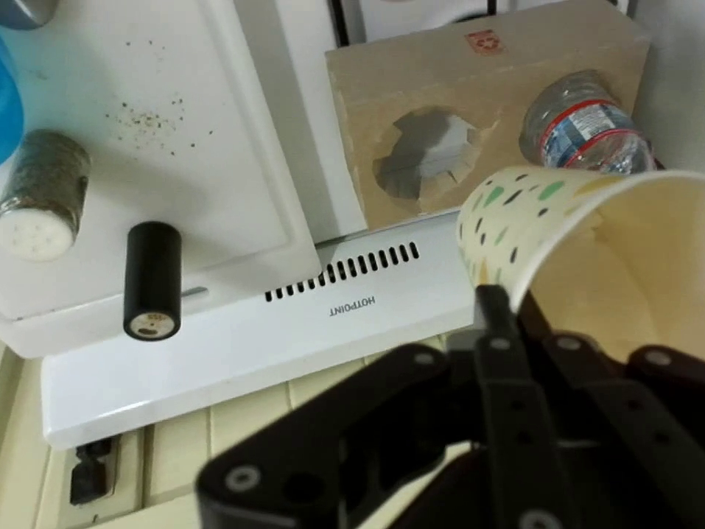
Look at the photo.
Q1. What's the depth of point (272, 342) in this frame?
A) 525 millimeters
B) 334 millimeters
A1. A

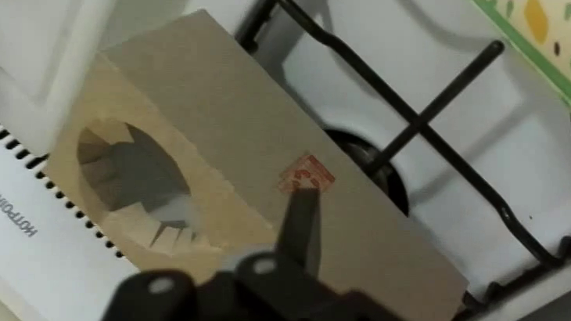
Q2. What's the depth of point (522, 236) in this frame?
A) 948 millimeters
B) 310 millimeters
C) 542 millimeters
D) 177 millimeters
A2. B

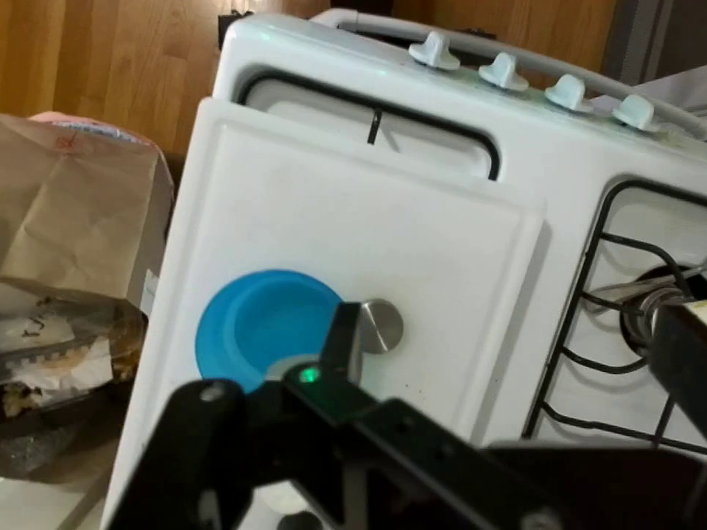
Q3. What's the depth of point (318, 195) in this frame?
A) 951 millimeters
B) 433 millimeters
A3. B

